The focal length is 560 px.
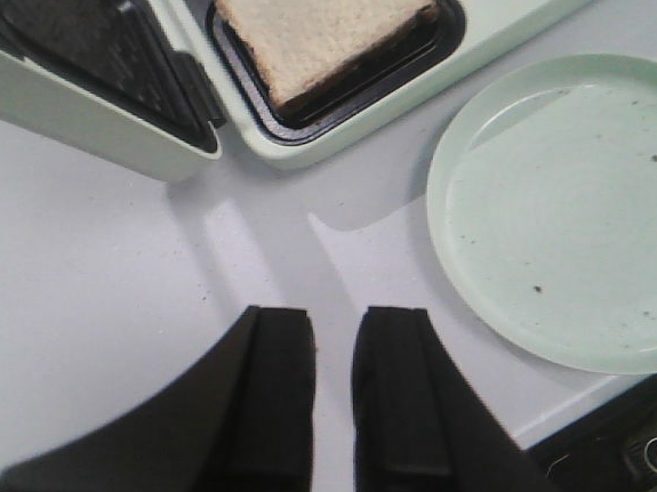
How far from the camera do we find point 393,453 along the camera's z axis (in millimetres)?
75

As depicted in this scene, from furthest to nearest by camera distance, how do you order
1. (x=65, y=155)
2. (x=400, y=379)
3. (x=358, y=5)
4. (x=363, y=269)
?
1. (x=65, y=155)
2. (x=363, y=269)
3. (x=358, y=5)
4. (x=400, y=379)

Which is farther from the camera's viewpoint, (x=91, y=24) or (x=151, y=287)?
(x=151, y=287)

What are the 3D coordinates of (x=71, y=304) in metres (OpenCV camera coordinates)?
(-0.175, 0.039, 0.392)

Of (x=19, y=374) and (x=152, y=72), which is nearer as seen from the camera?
(x=152, y=72)

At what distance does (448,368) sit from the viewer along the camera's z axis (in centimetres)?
9.6

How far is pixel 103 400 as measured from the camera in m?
0.370

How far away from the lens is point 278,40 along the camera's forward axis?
12.24 inches

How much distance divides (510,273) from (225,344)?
258mm

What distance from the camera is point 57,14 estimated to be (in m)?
0.225

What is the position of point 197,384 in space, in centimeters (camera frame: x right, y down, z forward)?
(-2.0, 2.1, 8.6)

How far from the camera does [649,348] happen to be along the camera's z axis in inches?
11.89

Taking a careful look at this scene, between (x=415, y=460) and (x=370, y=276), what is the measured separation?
0.904 ft

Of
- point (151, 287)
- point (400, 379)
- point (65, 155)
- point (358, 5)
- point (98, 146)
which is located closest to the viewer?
point (400, 379)

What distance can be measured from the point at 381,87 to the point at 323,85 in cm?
3.2

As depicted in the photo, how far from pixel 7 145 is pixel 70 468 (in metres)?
0.443

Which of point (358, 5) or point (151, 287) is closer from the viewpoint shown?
point (358, 5)

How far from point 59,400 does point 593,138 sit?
37.3 cm

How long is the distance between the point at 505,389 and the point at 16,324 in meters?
0.325

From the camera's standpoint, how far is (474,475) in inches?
2.82

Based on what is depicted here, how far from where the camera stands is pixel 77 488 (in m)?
0.062

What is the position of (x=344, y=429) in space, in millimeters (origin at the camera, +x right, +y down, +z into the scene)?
(9, 106, 333)

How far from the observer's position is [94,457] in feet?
0.222
